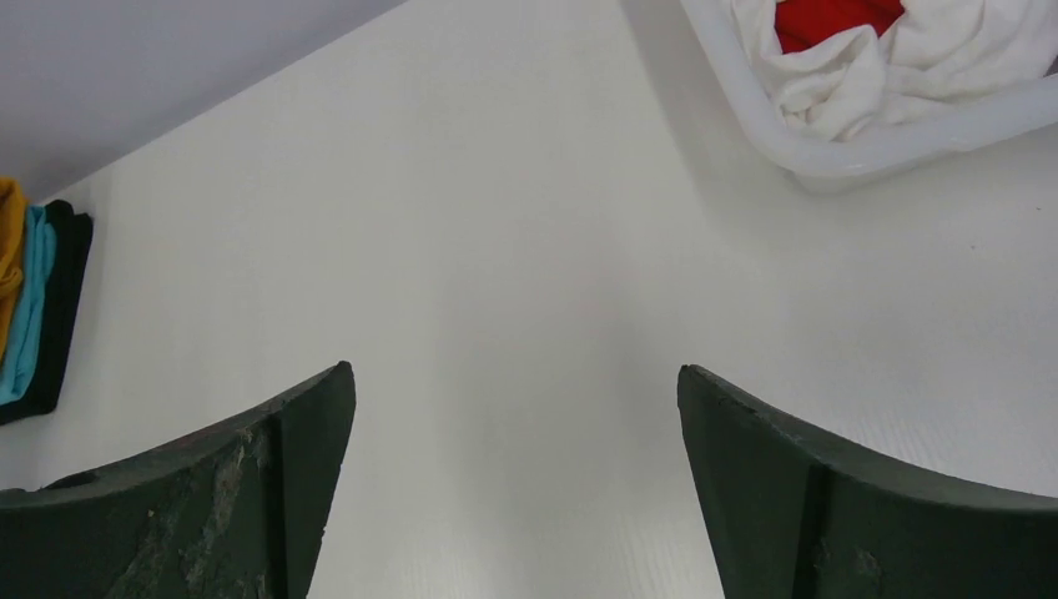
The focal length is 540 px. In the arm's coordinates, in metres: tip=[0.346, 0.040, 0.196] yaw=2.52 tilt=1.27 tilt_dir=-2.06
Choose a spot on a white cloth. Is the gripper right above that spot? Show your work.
White cloth: at (963, 46)
Spot straight below the gripper: (642, 446)
Gap right in the picture: about 0.182 m
Gap up in the picture: about 0.177 m
Picture right, in the arm's axes = (cos(yaw), sin(yaw)) = (cos(2.52), sin(2.52)) = (-0.813, 0.582)
Picture up, in the arm's axes = (-sin(yaw), cos(yaw)) = (-0.582, -0.813)
Move = gap right * picture right + gap up * picture up = 0.182 * (-0.813, 0.582) + 0.177 * (-0.582, -0.813) = (-0.251, -0.038) m
New position = tip + move = (0.346, 0.040) + (-0.251, -0.038) = (0.095, 0.002) m
Length of the move = sqrt((-0.251)^2 + (-0.038)^2) = 0.254 m
Lined up (within 0.02 m)? 0.254 >= 0.02, so no
